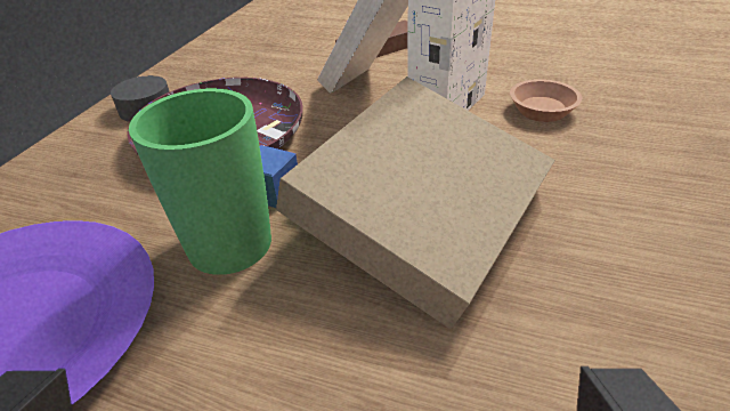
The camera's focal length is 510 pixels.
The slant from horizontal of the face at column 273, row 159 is 0°.
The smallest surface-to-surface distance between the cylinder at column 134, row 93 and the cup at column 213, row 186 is 19 cm.
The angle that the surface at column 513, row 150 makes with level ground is 17°.
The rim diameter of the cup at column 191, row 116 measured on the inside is 6 cm.
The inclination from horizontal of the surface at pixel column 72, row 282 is 0°.
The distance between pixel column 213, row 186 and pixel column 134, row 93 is 28 cm.
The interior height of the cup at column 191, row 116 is 10 cm.
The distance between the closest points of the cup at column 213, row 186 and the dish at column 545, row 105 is 26 cm.
